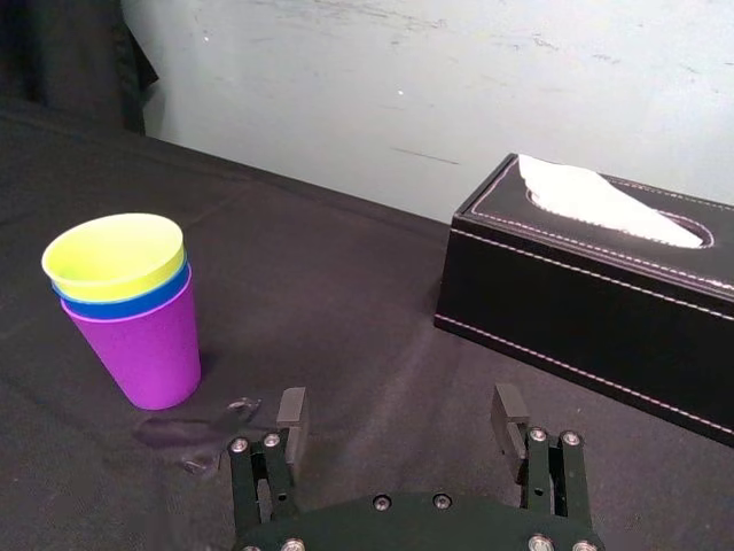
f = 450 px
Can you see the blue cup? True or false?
true
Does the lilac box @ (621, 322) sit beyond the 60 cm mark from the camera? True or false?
I can't answer that: there isn't a lilac box in the photo.
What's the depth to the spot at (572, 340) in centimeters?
Roughly 28.6 cm from the viewpoint.
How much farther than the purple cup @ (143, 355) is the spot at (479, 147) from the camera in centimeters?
43.2 cm, approximately.
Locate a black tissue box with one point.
(596, 301)
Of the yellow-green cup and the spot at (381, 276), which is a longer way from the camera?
The spot at (381, 276) is farther.
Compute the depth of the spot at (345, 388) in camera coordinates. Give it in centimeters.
29.1 cm.
